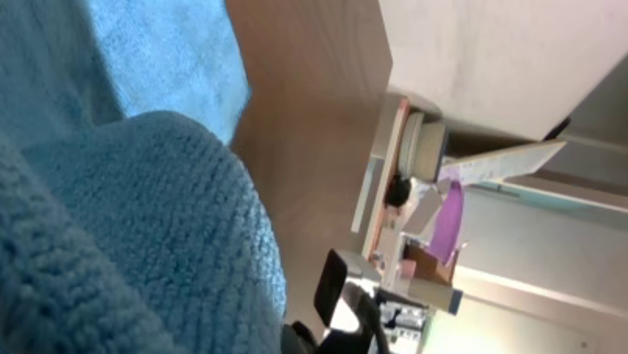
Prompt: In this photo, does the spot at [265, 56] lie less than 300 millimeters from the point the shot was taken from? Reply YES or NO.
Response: NO.

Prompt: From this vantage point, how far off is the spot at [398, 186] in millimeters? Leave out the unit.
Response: 1465

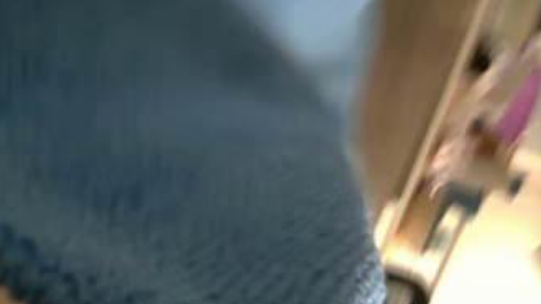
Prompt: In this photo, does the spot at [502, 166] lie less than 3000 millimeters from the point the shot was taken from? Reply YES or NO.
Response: YES.

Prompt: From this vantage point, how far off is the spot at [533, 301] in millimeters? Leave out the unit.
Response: 3141

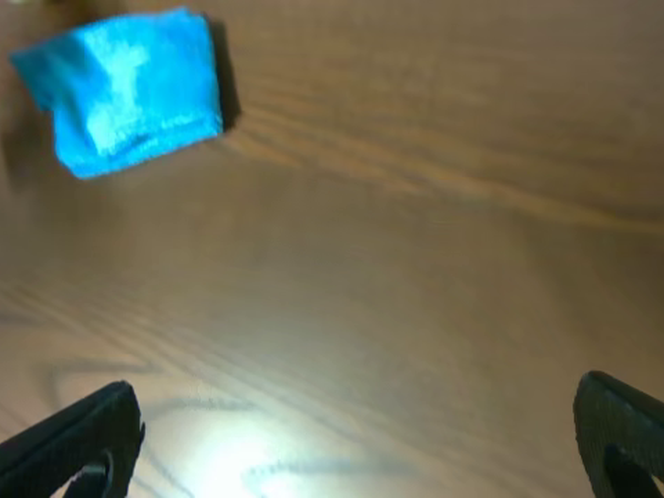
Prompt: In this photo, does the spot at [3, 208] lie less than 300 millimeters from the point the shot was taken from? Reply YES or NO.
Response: NO.

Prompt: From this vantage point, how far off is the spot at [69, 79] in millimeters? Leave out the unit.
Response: 386

